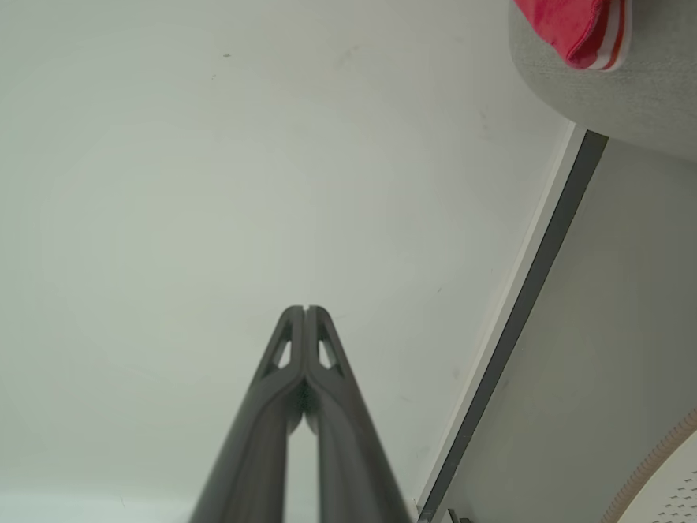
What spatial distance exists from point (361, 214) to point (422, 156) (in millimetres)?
127

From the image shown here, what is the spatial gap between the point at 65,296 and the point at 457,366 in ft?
2.532

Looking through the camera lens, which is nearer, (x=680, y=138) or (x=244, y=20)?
(x=680, y=138)

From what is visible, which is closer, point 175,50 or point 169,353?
point 175,50

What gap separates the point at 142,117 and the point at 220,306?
0.329m

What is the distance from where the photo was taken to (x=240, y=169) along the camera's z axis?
59.0 centimetres

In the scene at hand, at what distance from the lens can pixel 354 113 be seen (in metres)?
0.582

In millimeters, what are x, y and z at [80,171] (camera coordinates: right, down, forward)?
(-408, -138, 557)

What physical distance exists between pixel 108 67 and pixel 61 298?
0.401m

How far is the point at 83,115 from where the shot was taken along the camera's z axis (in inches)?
20.74

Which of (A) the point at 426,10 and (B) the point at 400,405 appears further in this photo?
(B) the point at 400,405

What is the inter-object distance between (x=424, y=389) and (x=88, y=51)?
82.7 cm

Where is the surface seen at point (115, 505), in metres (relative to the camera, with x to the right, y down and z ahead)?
(-0.601, 0.628, 0.878)

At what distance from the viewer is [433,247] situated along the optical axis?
69.1cm

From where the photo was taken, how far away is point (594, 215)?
0.670 metres

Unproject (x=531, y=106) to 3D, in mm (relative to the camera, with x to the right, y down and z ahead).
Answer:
(267, -227, 614)

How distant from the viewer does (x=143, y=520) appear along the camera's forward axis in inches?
36.06

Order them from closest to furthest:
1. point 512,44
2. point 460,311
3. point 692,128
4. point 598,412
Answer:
point 692,128 → point 512,44 → point 598,412 → point 460,311

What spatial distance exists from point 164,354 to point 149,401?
0.138m

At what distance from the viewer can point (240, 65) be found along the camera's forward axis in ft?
1.748

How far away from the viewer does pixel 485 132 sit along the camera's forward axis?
24.47 inches

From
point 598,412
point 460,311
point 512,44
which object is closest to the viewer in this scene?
point 512,44

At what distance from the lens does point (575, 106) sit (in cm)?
32.3
